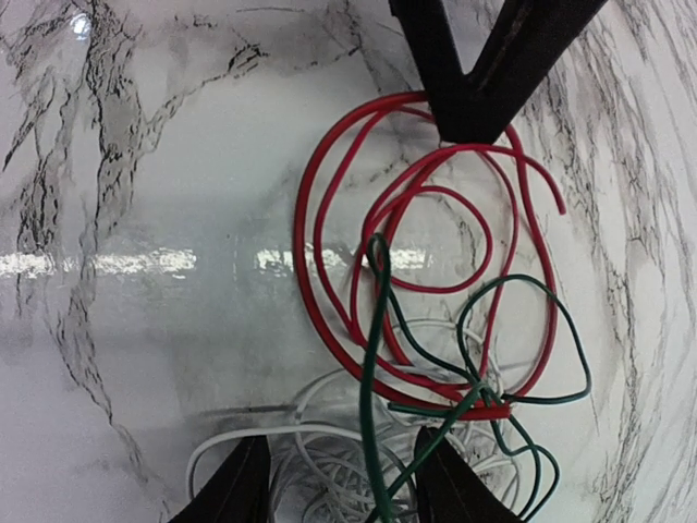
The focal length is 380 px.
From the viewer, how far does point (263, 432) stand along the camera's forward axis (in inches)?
3.79

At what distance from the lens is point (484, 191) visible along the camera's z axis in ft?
0.407

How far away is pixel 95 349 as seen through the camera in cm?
8.7

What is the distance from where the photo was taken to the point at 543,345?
0.433ft

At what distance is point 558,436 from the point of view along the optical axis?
136mm

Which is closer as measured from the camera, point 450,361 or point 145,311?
point 145,311

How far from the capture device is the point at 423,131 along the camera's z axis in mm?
118

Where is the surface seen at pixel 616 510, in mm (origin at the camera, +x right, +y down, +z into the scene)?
(181, 164, 159)

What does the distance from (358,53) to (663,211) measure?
8.03 inches

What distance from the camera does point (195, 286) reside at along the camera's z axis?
0.315ft

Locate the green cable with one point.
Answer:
(366,361)

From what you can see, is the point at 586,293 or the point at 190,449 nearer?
the point at 190,449

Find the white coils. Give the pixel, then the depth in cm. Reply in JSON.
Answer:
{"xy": [316, 458], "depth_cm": 10.4}

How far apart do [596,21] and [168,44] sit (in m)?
0.232

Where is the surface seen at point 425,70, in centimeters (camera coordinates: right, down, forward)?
(1.9, -4.2, 7.5)

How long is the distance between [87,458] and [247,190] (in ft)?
0.310

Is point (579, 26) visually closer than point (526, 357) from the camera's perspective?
Yes

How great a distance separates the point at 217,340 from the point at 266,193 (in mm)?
43

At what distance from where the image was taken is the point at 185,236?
96 millimetres
